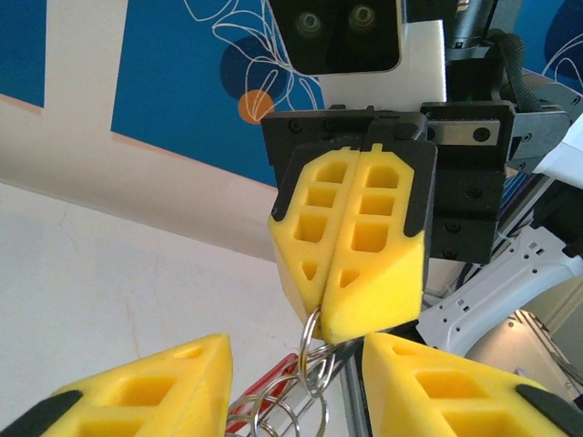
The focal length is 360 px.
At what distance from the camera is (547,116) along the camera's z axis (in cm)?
21.0

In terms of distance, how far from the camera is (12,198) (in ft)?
1.934

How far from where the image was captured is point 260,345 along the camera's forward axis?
0.540 m

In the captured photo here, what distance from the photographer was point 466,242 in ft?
0.508

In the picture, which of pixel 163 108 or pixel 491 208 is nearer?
pixel 491 208

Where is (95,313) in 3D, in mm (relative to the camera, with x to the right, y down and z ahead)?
(-266, 129, 480)

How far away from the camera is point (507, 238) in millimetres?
741

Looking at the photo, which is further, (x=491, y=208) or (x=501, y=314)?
(x=501, y=314)

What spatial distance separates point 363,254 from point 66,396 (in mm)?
75

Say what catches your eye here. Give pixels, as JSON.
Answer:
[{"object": "keys", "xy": [278, 375]}]

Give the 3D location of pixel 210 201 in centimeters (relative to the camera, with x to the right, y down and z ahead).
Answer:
(-16.1, -3.2, 71.1)

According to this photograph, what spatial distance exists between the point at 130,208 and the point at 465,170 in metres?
0.693

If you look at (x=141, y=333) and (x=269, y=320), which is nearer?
(x=141, y=333)

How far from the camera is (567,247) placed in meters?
0.390

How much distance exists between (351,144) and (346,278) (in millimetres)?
54

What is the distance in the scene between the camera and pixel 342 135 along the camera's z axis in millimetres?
145

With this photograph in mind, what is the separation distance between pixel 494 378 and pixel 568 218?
42.5 cm

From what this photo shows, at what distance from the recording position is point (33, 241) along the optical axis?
53.6 cm
